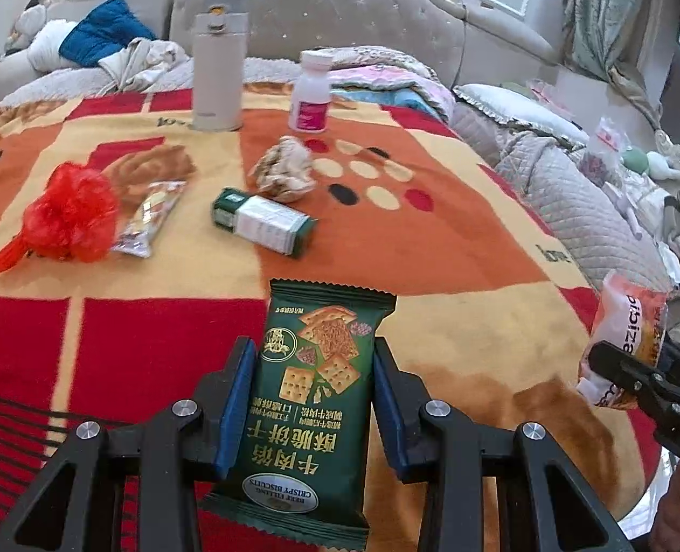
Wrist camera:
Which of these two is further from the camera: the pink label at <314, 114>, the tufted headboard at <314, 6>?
the tufted headboard
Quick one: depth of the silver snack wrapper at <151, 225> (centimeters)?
around 21.2 cm
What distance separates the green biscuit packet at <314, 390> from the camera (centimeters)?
around 9.9 cm
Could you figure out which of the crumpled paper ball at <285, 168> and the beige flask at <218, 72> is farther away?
the beige flask
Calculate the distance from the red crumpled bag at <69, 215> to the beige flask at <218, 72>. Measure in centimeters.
around 24.8 cm
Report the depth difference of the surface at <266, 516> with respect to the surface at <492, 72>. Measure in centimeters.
around -141.3 cm
